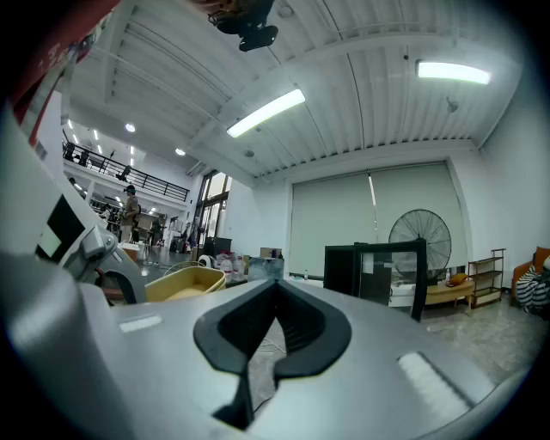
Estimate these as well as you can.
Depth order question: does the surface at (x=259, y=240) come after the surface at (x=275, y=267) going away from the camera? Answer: Yes.
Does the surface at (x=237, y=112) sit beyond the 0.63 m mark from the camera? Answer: Yes.
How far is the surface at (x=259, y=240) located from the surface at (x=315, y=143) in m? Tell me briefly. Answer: 2.37 m
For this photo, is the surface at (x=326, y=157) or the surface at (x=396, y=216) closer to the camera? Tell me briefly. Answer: The surface at (x=396, y=216), by the look of it.
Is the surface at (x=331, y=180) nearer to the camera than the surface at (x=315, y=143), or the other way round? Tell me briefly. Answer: Going with the surface at (x=315, y=143).
